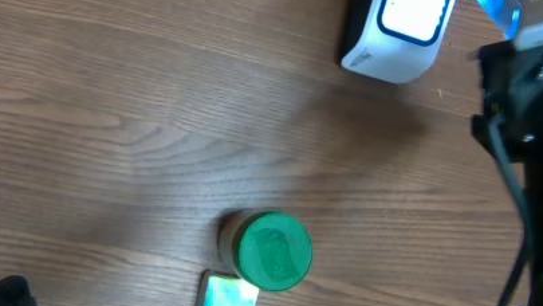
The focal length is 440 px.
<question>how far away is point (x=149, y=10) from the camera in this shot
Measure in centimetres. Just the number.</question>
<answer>44.1</answer>
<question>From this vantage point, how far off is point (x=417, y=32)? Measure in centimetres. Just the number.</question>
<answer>45.6</answer>
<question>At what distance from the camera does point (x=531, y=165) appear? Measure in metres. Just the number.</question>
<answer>0.266</answer>
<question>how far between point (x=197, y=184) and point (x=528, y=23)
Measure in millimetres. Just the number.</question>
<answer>313</answer>
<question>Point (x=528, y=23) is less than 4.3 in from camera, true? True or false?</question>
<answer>false</answer>
